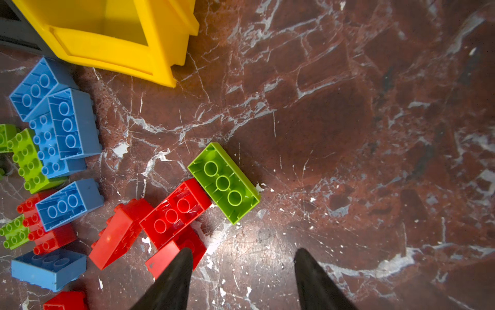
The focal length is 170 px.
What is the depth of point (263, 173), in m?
0.170
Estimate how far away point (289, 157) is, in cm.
16.4
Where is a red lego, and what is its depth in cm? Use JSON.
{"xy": [121, 233], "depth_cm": 16.7}
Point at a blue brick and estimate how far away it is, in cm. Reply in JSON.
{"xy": [78, 198], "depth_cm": 18.7}
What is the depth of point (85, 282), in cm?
21.9
